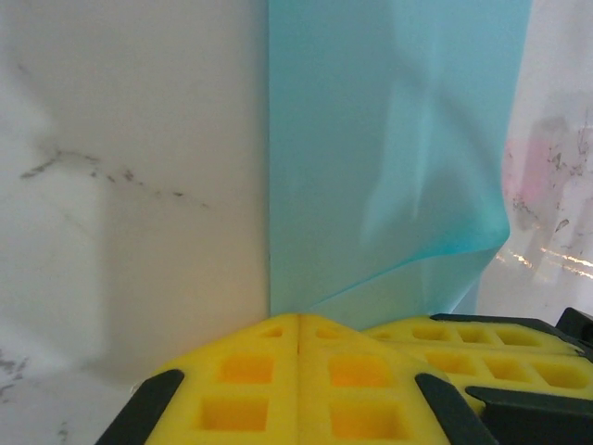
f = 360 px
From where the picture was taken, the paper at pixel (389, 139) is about four inches away.
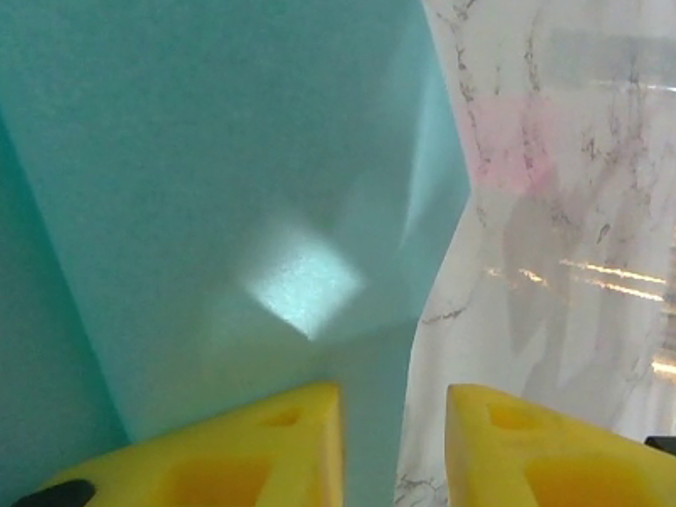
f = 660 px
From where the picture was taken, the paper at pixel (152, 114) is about three inches away.
